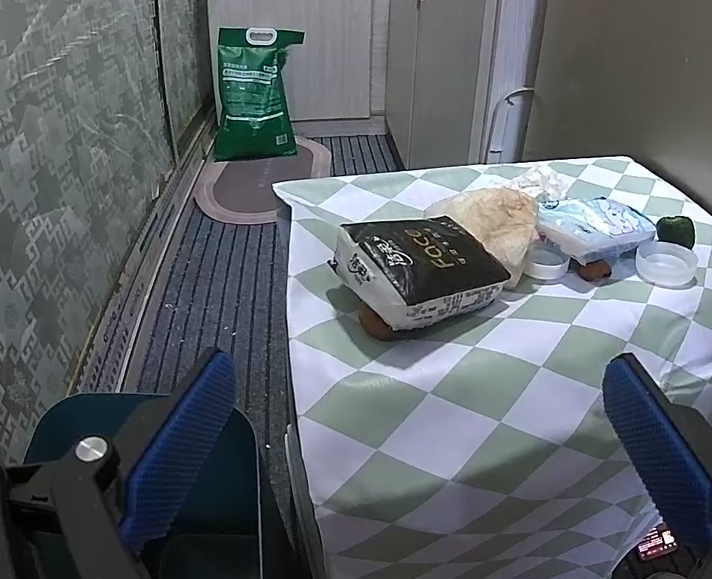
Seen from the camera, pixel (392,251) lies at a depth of 197 mm.
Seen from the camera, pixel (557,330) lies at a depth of 196 mm.
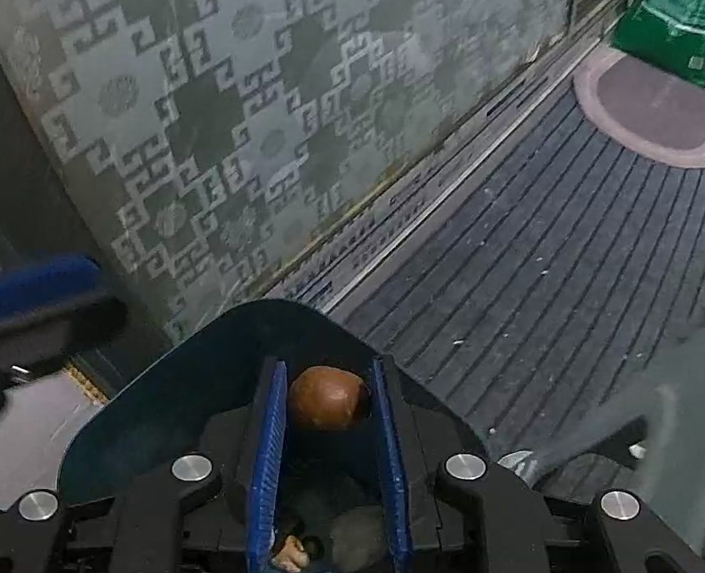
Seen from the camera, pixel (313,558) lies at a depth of 476 mm.
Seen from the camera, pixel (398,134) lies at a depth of 575 mm.
